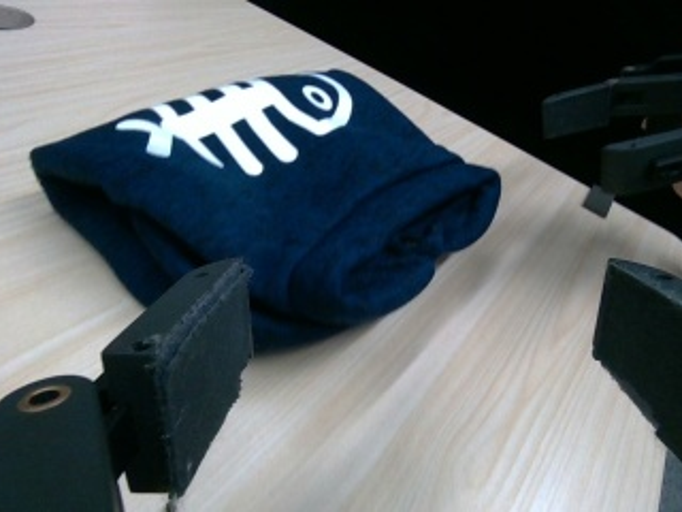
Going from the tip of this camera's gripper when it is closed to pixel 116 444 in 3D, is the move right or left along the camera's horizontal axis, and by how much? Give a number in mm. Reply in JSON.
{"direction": "left", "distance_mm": 50}

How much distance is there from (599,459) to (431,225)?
134mm

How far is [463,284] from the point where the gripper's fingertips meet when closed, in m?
0.15

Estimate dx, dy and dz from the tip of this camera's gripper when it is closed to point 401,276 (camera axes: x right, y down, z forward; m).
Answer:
(0.006, 0.001, 0.086)

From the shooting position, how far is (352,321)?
177 mm

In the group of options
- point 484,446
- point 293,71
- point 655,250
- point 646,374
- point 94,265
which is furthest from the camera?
point 293,71

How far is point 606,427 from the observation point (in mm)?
206

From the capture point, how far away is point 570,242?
313 millimetres

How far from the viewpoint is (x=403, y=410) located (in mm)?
193

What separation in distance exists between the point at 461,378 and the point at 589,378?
0.07m

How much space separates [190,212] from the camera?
0.599 ft

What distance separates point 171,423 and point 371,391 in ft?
0.45

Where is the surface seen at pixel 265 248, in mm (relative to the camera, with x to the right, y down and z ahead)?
(-30, -3, 192)

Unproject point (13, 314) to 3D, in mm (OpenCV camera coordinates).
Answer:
(-126, 23, 191)

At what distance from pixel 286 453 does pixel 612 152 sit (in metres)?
0.18

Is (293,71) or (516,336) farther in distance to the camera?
(293,71)

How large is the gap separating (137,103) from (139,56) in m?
0.08

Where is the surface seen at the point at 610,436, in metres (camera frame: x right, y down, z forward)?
(0.125, 0.084, 0.203)

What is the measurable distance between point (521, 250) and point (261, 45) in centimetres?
31.1

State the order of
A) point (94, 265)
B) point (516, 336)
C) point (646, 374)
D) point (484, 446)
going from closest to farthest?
point (646, 374) → point (484, 446) → point (94, 265) → point (516, 336)

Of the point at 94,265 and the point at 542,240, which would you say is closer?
the point at 94,265

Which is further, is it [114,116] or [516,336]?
[114,116]

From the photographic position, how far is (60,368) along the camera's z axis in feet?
0.59

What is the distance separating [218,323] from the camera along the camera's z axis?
8.1 centimetres

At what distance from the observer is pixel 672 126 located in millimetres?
248

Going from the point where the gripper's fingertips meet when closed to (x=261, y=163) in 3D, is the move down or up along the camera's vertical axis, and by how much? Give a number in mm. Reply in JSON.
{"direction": "up", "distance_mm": 55}

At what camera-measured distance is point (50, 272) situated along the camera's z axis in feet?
0.69
